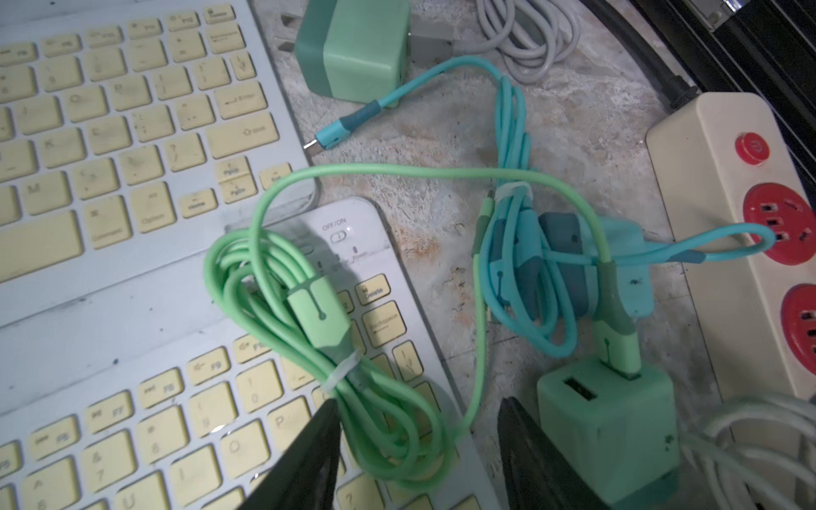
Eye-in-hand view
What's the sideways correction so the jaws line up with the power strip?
right by 5.7 in
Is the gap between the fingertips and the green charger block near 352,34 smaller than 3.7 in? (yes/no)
no
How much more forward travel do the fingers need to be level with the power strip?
3.1 in
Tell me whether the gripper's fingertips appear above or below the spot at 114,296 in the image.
below
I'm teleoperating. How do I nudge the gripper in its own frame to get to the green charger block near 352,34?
left by 1.1 in, up by 4.4 in, forward by 3.5 in
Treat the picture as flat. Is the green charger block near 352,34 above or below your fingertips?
above
